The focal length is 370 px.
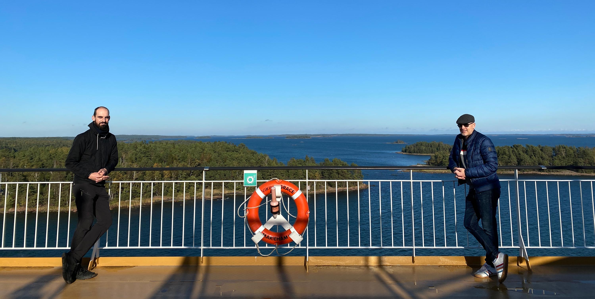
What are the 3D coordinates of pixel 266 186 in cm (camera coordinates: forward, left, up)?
(335, 28, -33)

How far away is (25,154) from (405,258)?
5198 centimetres

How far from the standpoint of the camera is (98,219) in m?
2.85

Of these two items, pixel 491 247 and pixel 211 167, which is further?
pixel 211 167

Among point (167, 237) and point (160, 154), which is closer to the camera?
point (167, 237)

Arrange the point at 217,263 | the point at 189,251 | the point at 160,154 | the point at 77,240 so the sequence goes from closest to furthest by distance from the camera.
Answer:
the point at 77,240, the point at 217,263, the point at 189,251, the point at 160,154

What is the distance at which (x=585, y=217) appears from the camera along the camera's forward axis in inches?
962

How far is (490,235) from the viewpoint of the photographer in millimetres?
2840

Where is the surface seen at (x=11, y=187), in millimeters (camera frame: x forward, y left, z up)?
(23781, 18271, -2440)

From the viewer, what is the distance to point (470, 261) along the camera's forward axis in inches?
128

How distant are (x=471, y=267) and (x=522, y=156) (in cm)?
4613

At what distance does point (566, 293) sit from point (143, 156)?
52561 millimetres

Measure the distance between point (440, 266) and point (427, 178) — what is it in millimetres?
46435

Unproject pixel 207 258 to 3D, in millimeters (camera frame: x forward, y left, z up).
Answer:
(3273, 795, -962)

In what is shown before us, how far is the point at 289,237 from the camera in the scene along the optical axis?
10.6 ft

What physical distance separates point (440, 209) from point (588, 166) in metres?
20.1

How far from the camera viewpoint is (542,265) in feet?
10.5

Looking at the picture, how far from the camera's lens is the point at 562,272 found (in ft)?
9.97

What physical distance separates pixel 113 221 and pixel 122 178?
1153 cm

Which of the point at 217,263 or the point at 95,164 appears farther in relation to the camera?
the point at 217,263

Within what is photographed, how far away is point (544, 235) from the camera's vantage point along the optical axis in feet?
56.7

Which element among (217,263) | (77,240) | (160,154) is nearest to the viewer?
(77,240)

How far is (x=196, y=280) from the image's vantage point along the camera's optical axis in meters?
2.90
